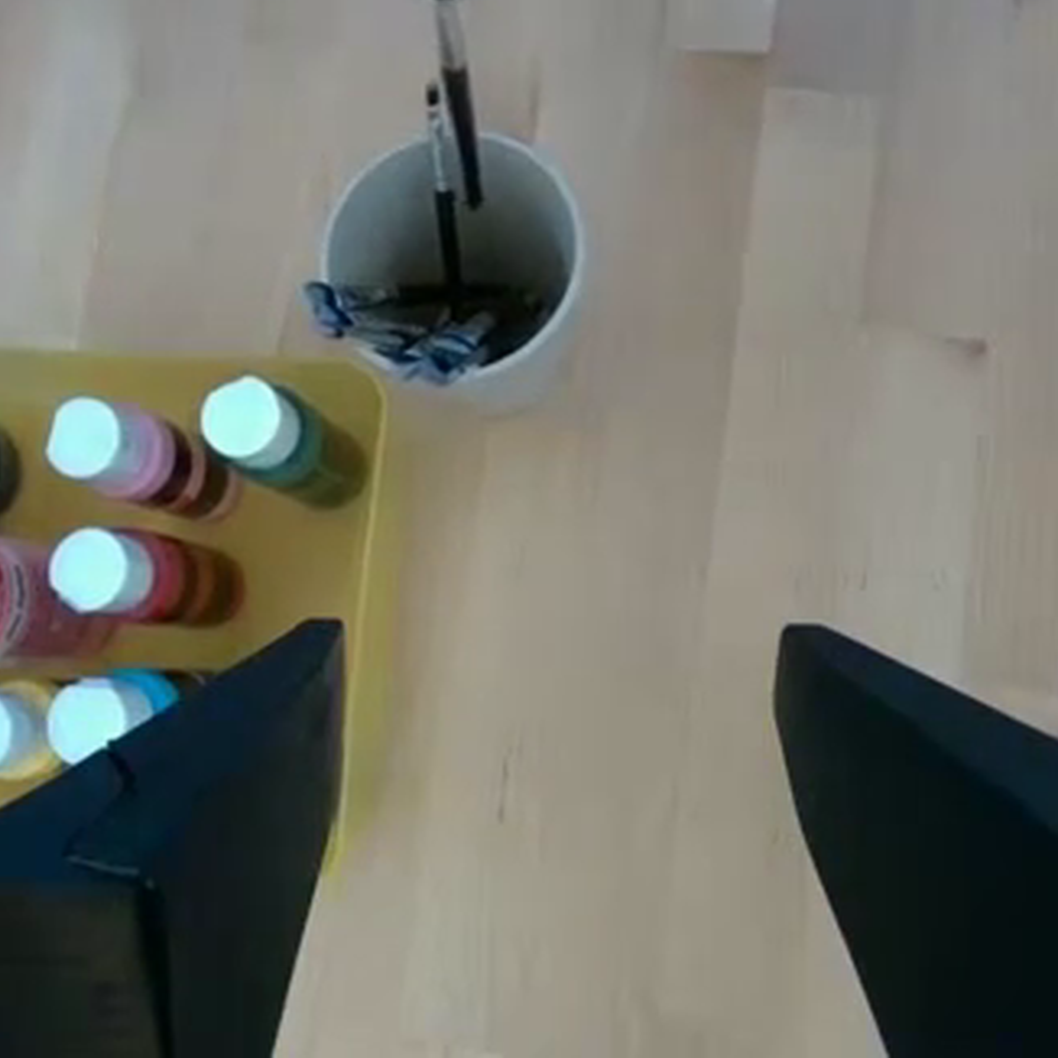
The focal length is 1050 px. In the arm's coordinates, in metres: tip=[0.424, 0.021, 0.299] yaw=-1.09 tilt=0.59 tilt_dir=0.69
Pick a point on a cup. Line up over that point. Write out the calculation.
Cup: pixel (452, 264)
Where the gripper would land: (605, 710)
Error right in the image ≈ -0.047 m
Error up in the image ≈ 0.153 m
Image right, in the arm's axes = (cos(yaw), sin(yaw)) = (cos(-1.09), sin(-1.09)) = (0.462, -0.887)
Image up, in the arm's axes = (-sin(yaw), cos(yaw)) = (0.887, 0.462)
Move = error right × image right + error up × image up = -0.047 × (0.462, -0.887) + 0.153 × (0.887, 0.462) = (0.114, 0.112) m
New position = tip + move = (0.424, 0.021) + (0.114, 0.112) = (0.538, 0.133) m
Length of the move = √(0.114² + 0.112²) = 0.160 m
Lined up before moving (within 0.02 m)? 0.160 ≥ 0.02, so no
